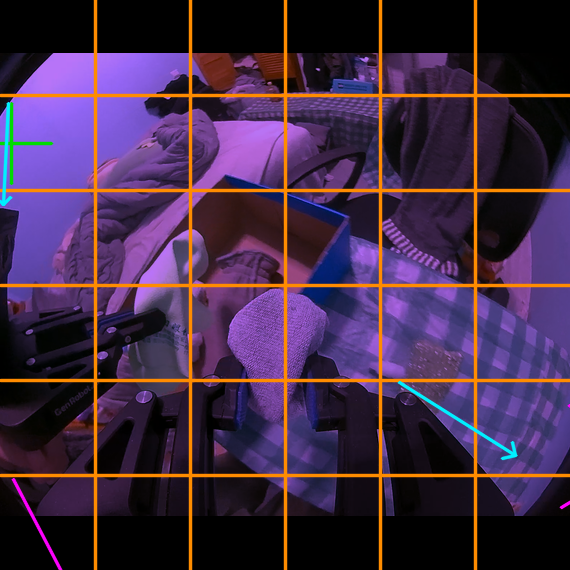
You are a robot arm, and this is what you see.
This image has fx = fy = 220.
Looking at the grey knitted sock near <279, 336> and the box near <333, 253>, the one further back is the box.
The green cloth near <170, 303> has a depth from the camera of 16 centimetres.
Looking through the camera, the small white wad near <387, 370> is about 25 centimetres away.
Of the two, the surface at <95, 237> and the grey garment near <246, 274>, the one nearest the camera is the grey garment near <246, 274>.
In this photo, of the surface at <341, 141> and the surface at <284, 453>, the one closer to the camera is the surface at <284, 453>.
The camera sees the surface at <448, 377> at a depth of 21 centimetres.
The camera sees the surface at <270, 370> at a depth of 9 centimetres.
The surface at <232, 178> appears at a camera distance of 32 centimetres.
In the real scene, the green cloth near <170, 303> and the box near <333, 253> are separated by 17 centimetres, point to point.
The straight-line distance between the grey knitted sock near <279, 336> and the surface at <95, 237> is 122 centimetres.
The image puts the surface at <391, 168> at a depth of 118 centimetres.
